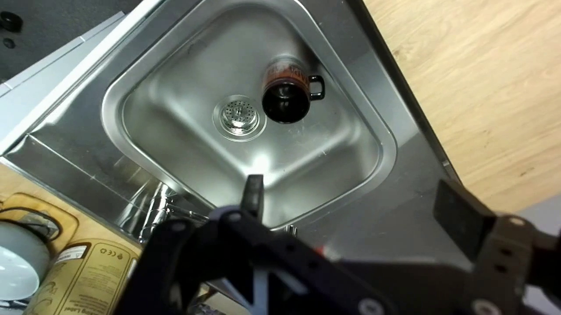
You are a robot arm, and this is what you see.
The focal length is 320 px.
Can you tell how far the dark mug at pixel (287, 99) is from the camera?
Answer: That's 57.3 centimeters.
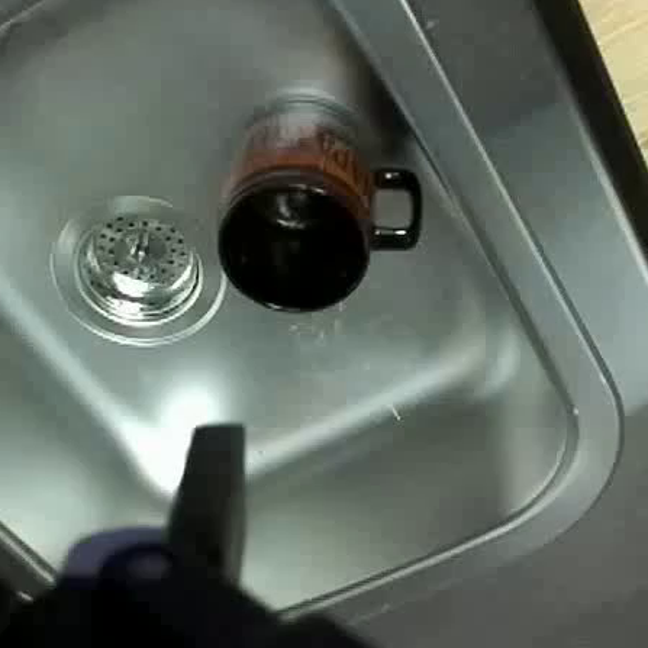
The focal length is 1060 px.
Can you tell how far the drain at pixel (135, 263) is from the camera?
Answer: That's 72.8 centimeters.
